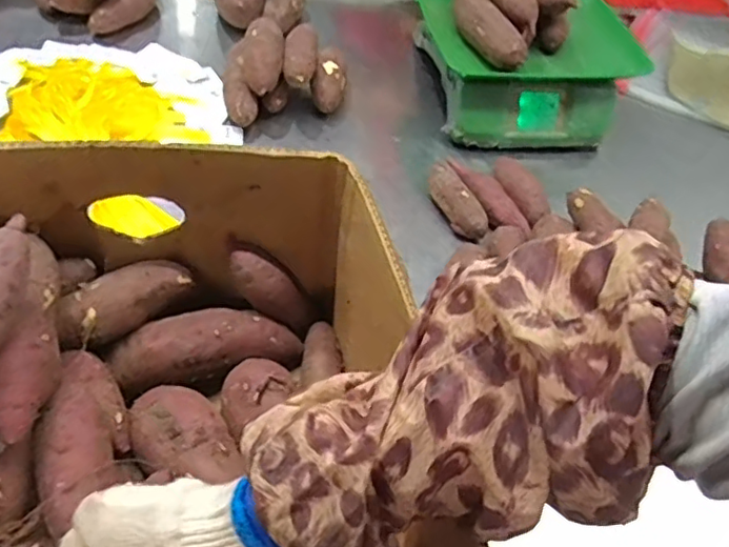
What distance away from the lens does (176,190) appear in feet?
1.728

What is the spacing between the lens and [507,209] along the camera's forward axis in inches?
30.65

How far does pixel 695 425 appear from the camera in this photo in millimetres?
244

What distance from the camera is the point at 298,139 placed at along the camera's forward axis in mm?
838

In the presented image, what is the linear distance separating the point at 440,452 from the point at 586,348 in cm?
7.7

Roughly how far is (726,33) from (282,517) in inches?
54.37

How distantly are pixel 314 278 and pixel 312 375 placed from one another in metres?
0.094

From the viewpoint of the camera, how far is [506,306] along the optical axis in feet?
0.879

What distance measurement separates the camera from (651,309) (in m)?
0.240

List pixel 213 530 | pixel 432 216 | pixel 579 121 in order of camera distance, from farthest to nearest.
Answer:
pixel 579 121 → pixel 432 216 → pixel 213 530

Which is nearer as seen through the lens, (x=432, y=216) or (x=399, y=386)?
(x=399, y=386)

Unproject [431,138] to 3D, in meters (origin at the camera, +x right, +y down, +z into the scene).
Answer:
(0.093, -0.187, 0.895)

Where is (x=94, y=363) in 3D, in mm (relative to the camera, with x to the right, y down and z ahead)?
(-221, 74, 523)

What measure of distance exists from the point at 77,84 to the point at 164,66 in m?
0.127

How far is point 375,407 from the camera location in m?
0.296

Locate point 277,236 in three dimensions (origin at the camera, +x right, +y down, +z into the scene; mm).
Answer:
(-76, -32, 561)

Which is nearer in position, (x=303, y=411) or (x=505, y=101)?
(x=303, y=411)

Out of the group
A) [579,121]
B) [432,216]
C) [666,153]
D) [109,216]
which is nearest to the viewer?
[109,216]

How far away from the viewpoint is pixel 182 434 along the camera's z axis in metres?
0.497

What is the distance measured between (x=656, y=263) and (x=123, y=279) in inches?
16.91

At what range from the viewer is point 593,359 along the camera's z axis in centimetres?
25.3

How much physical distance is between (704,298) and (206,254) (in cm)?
41.8

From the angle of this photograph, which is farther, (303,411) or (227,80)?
(227,80)
